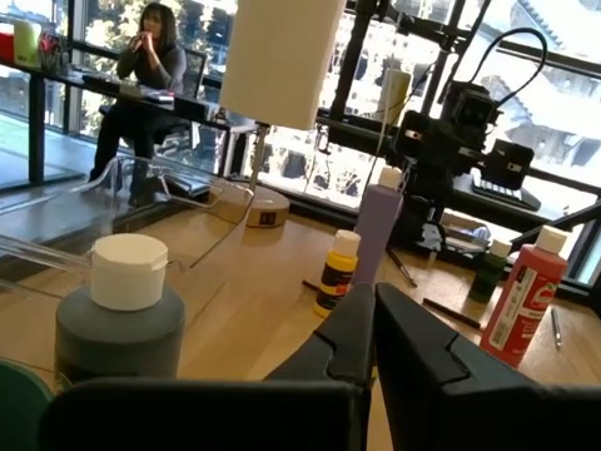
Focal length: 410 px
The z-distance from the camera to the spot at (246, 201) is 0.681 meters.
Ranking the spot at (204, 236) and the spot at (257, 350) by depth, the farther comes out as the spot at (204, 236).
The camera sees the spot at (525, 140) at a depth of 3.072 meters.
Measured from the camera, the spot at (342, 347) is 0.068 meters away.
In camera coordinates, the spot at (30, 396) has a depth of 0.157 meters.
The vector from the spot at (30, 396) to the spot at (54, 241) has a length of 0.340 meters.
